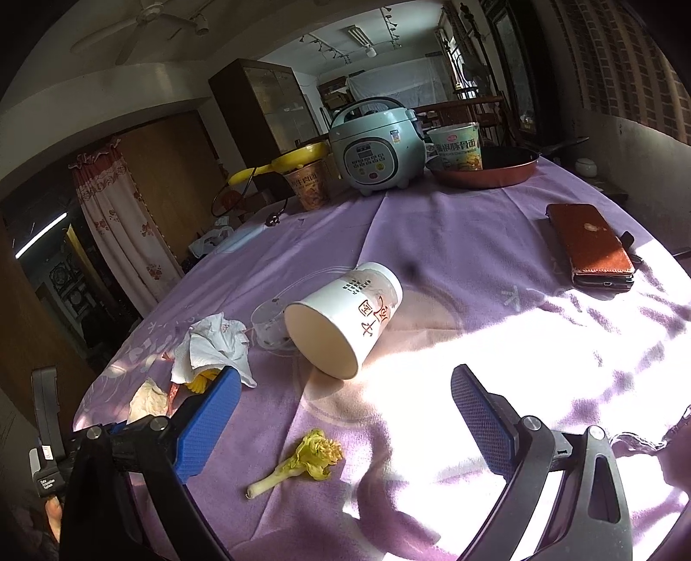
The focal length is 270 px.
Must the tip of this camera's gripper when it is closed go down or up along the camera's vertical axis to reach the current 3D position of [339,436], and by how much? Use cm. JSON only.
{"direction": "down", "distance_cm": 5.8}

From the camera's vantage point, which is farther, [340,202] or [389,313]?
[340,202]

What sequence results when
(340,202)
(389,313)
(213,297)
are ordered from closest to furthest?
(389,313), (213,297), (340,202)

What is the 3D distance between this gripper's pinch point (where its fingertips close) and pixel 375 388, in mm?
63

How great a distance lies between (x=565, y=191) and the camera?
290mm

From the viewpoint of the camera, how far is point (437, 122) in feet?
3.308

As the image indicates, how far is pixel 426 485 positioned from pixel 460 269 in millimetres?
204

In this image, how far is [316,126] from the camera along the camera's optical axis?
301.9 centimetres

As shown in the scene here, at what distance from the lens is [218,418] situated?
0.286ft

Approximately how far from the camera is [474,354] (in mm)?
172

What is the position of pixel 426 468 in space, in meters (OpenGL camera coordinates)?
(0.043, -0.096, -0.119)

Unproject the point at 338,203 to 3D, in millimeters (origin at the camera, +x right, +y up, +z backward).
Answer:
(-19, 214, -604)

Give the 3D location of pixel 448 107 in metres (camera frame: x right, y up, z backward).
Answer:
(0.472, 0.865, -0.943)

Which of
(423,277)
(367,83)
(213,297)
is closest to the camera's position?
(423,277)

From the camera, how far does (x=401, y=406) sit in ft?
0.528

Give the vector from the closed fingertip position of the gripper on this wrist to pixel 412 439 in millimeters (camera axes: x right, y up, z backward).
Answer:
(38, -49, -8)

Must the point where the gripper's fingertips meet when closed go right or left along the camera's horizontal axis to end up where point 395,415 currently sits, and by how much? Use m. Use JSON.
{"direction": "right", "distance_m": 0.030}

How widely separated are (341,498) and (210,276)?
0.525 meters

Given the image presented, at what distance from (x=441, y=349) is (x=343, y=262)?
204 mm

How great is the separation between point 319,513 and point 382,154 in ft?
1.815

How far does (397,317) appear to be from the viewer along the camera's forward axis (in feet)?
0.765

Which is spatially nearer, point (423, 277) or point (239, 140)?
point (423, 277)

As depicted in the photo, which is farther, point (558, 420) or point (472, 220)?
point (472, 220)

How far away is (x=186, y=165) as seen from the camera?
1873 millimetres

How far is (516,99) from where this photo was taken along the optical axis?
3.928 feet

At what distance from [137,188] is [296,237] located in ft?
6.152

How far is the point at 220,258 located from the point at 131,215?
153.3cm
